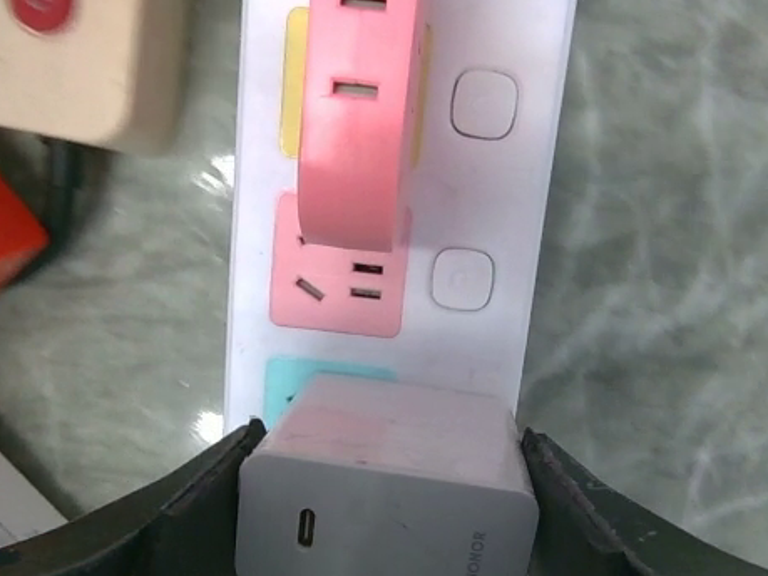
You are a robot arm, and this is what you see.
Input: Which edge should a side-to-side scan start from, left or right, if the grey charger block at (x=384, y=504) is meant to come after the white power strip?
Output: right
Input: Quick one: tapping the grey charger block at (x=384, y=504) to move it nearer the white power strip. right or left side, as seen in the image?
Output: left
